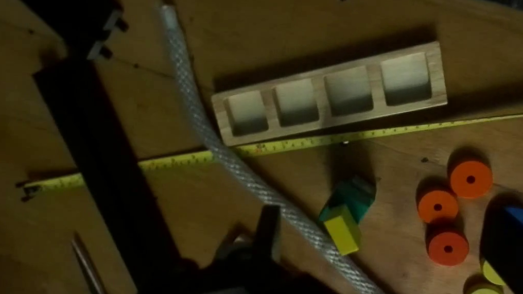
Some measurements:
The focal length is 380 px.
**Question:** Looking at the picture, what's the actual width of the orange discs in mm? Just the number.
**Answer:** 37

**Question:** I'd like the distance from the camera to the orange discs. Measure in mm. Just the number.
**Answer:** 343

